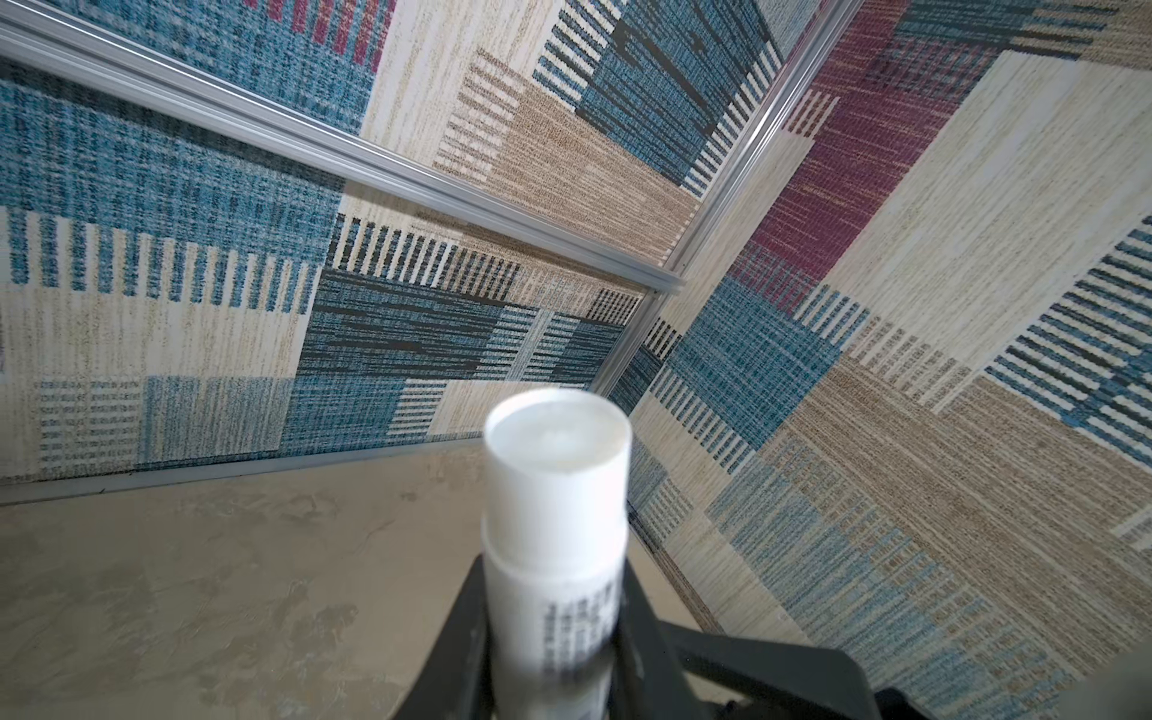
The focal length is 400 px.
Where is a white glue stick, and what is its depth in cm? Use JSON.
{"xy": [546, 453], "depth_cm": 5.8}
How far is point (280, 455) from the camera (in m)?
0.539
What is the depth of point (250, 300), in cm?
41.8
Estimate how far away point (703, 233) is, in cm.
71.7
